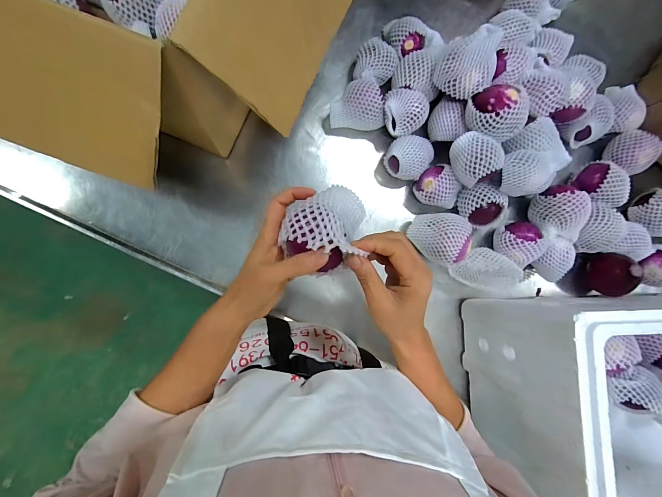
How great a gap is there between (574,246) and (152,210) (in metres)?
0.76

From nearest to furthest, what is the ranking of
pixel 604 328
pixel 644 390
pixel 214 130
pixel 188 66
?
pixel 188 66 < pixel 604 328 < pixel 214 130 < pixel 644 390

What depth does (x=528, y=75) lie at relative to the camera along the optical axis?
49.3cm

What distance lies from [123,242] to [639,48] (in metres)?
1.11

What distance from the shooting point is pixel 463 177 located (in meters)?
0.51

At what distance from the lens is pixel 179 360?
28.4 centimetres

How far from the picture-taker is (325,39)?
1.285 feet

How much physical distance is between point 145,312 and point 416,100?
1287mm

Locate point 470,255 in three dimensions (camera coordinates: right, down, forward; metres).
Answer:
(0.256, 0.013, 0.559)

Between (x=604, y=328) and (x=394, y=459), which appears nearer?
(x=394, y=459)

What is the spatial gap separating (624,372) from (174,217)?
0.81 metres

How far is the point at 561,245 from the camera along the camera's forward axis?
54.7 cm

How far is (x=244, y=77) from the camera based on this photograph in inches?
12.95

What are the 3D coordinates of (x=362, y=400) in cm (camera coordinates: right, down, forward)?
(2.9, 14.0, 27.9)

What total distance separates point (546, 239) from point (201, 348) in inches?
22.89

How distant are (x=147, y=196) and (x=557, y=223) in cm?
71.7

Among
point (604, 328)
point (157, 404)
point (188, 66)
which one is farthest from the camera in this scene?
point (604, 328)

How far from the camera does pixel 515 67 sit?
49.7 centimetres

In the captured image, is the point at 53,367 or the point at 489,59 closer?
the point at 489,59

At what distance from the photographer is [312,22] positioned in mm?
369

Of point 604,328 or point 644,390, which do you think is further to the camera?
point 644,390

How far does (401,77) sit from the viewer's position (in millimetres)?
540

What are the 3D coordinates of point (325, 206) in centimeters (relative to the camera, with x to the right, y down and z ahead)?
(-0.6, -4.0, 28.9)
